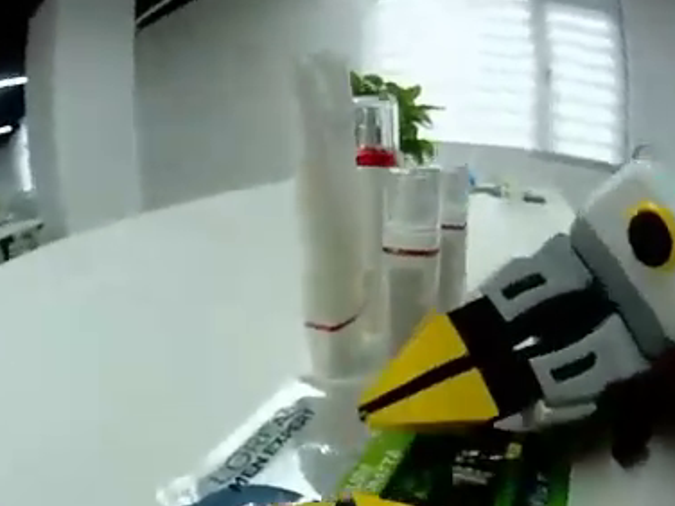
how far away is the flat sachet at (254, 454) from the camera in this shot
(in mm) 156 millimeters.
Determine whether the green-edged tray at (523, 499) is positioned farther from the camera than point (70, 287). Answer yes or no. No.
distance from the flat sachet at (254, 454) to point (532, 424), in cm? 12.5 centimeters.
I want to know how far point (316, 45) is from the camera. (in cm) 247.3 centimeters.
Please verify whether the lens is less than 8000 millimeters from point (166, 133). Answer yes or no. Yes.
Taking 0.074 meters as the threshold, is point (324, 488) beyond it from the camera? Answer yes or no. Yes.
